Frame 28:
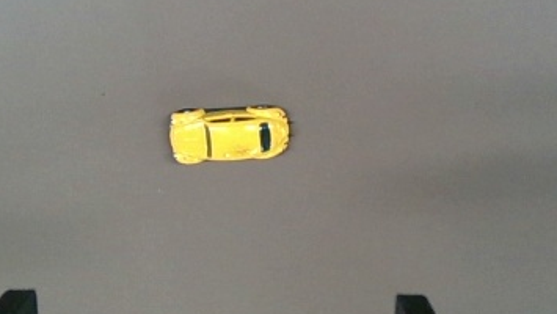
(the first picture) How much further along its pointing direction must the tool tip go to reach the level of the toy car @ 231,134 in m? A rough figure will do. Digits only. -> 0.36
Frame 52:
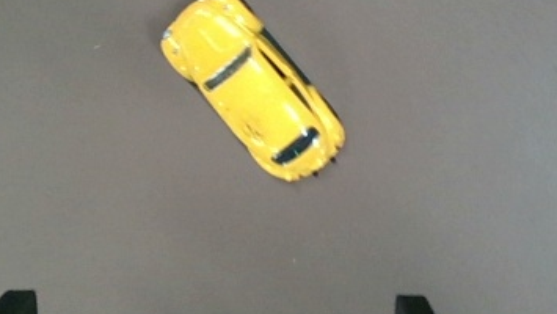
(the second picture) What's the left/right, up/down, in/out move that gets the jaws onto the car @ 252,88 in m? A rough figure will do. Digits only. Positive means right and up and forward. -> [0.01, 0.04, 0.12]
